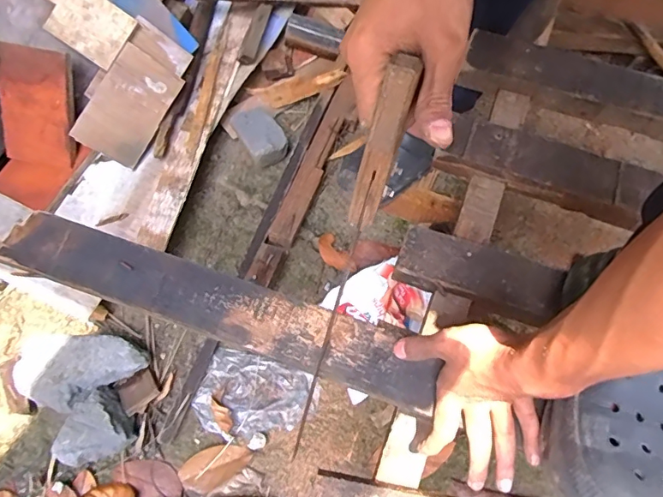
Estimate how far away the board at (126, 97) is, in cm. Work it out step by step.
Edges: (150, 56), (94, 150)
True size ≈ 18.8 cm
Size in the image = √((150 − 94)² + (150 − 56)²) = 109 px
Focal length ≈ 480 px
Depth = focal length × true size ÷ size in the image = 480 × 18.8 ÷ 109 = 82.8 cm
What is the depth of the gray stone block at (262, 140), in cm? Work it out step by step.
Edges: (242, 110), (279, 162)
True size ≈ 12.0 cm
Size in the image = √((279 − 242)² + (162 − 110)²) = 64 px
Depth = focal length × true size ÷ size in the image = 480 × 12.0 ÷ 64 = 90.0 cm
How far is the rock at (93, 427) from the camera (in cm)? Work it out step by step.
Edges: (52, 457), (123, 409)
True size ≈ 12.8 cm
Size in the image = √((123 − 52)² + (457 − 409)²) = 86 px
Depth = focal length × true size ÷ size in the image = 480 × 12.8 ÷ 86 = 71.4 cm
